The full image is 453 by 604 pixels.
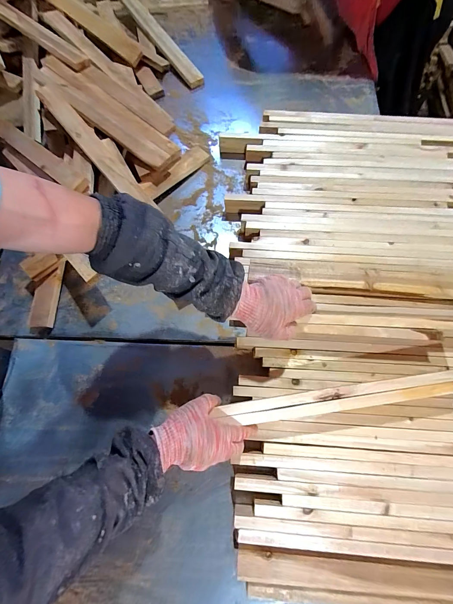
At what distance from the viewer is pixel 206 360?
60.7 centimetres

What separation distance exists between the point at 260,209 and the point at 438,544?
68.6 centimetres

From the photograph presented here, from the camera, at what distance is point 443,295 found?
21.92 inches

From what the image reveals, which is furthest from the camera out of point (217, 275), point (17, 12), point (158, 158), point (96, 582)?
point (17, 12)

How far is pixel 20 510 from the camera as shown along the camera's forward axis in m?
0.307

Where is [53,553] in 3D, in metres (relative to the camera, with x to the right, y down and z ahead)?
(-0.177, 0.257, 0.289)

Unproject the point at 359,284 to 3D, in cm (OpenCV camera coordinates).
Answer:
(26.6, -3.6, 56.7)

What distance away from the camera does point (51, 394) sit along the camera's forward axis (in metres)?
0.596

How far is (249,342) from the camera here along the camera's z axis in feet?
1.843

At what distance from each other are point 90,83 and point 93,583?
3.739 ft

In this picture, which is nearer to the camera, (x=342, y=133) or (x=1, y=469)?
(x=1, y=469)

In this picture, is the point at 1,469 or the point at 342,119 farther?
the point at 342,119

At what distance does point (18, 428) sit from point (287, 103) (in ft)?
3.500

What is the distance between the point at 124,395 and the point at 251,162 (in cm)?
62.8

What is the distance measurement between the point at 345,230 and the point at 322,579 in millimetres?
634

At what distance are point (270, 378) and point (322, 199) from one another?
428mm

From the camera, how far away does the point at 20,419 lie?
0.583 m

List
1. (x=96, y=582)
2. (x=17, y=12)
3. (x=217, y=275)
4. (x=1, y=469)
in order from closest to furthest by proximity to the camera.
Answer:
(x=217, y=275) → (x=96, y=582) → (x=1, y=469) → (x=17, y=12)

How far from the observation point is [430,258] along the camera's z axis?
1.943 ft

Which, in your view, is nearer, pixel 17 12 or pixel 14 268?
pixel 14 268

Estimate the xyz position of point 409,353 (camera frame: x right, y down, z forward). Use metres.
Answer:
(0.348, 0.098, 0.539)

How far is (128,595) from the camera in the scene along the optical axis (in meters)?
0.478

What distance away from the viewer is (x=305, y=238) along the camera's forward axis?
0.634 meters
